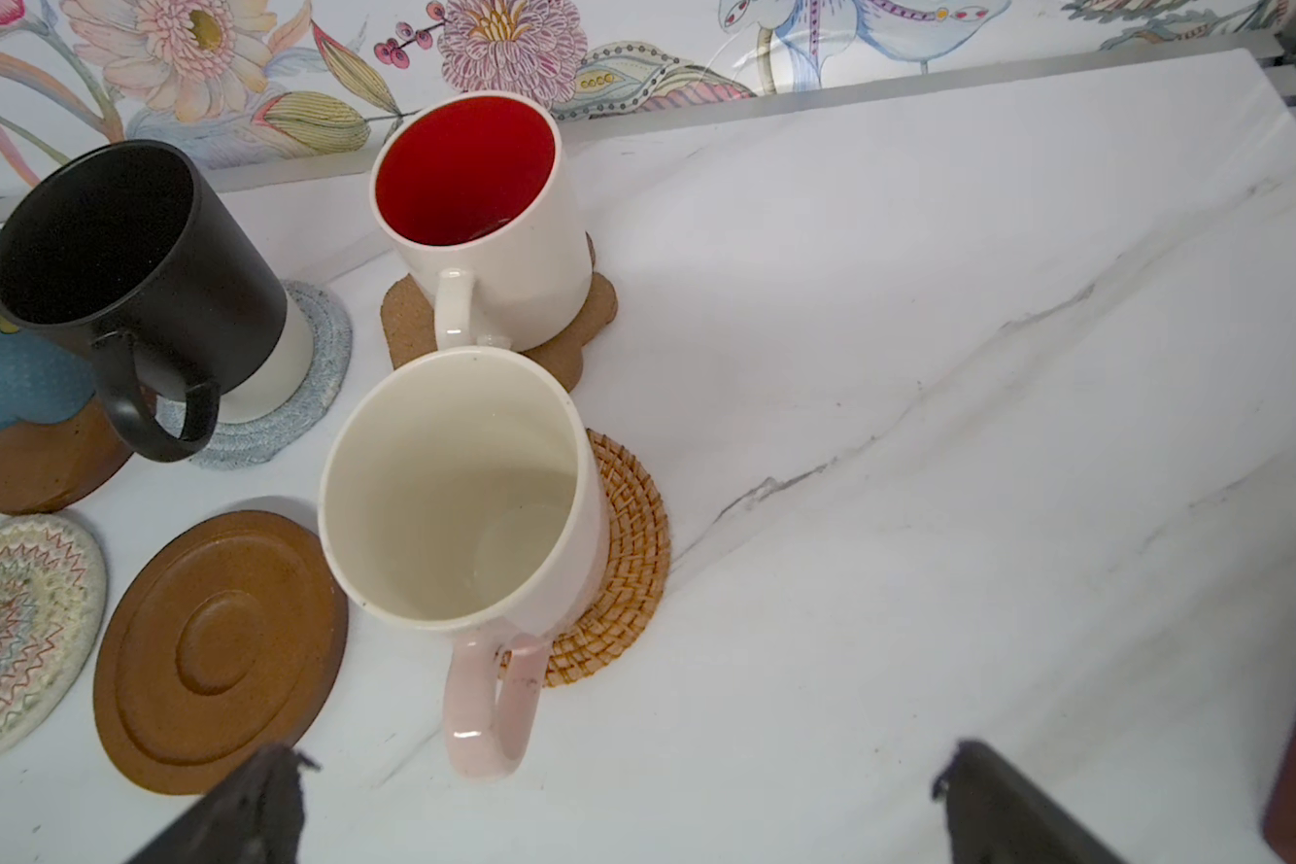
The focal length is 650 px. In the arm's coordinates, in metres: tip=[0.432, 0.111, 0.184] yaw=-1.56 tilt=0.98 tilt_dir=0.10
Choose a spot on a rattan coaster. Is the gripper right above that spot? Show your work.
Rattan coaster: at (631, 543)
Where the gripper would land: (683, 802)
Gap right in the image ≈ -0.018 m
Gap up in the image ≈ 0.090 m
Image right, in the arm's axes = (cos(yaw), sin(yaw)) = (cos(-1.56), sin(-1.56)) = (0.011, -1.000)
Image up, in the arm's axes = (-sin(yaw), cos(yaw)) = (1.000, 0.011)
Move = gap right × image right + gap up × image up = -0.018 × (0.011, -1.000) + 0.090 × (1.000, 0.011) = (0.090, 0.019) m
Goal = tip + move = (0.432, 0.111) + (0.090, 0.019) = (0.522, 0.130) m
Distance to move = √(0.090² + 0.019²) = 0.092 m
Lined up (within 0.02 m)? 0.092 ≥ 0.02, so no
